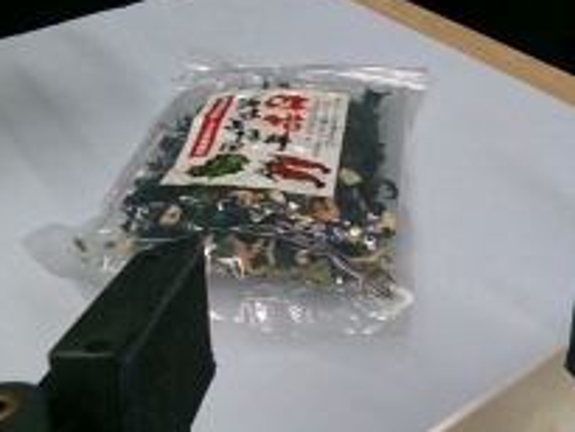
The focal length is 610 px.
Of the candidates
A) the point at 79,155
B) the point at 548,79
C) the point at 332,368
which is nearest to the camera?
the point at 332,368

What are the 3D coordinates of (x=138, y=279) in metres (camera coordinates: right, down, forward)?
(-0.021, 0.009, 0.087)

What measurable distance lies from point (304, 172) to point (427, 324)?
0.115 m

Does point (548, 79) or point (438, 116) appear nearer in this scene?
point (438, 116)

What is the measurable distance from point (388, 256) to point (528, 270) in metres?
0.080

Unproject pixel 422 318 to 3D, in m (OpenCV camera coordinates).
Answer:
(0.069, 0.052, 0.303)

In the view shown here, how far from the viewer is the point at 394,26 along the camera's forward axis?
0.564 meters

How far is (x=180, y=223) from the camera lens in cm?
33.2

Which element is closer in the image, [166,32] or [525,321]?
[525,321]

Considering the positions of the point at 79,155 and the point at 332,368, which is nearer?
the point at 332,368

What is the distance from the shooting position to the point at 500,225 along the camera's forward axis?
35.1 cm

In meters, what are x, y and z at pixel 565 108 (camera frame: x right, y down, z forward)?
(0.209, -0.081, 0.444)

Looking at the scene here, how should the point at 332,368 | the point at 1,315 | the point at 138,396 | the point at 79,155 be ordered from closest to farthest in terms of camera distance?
the point at 138,396 → the point at 332,368 → the point at 1,315 → the point at 79,155

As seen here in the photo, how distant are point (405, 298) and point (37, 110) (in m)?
0.325

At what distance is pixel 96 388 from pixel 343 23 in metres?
0.547

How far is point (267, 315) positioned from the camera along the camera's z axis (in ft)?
0.988

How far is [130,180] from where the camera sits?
37.5 cm

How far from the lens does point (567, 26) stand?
60.15 inches

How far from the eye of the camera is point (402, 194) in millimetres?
377

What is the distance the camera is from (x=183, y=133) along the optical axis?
0.407 m

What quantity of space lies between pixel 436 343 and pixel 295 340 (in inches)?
2.70

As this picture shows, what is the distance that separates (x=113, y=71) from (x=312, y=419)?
0.364 m

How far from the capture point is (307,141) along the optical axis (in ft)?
1.254
